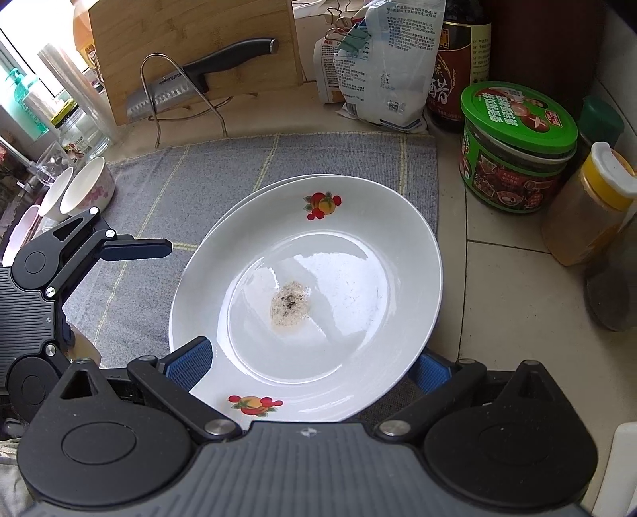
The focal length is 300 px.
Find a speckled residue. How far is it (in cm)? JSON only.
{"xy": [289, 304], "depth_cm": 19.4}
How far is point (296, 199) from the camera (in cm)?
20.9
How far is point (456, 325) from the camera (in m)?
0.19
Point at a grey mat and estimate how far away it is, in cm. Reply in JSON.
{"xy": [278, 159], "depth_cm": 30.6}
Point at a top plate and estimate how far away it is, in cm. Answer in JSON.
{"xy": [318, 278], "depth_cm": 19.6}
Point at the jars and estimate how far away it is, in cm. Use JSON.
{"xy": [517, 147], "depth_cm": 15.2}
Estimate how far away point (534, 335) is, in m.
0.17
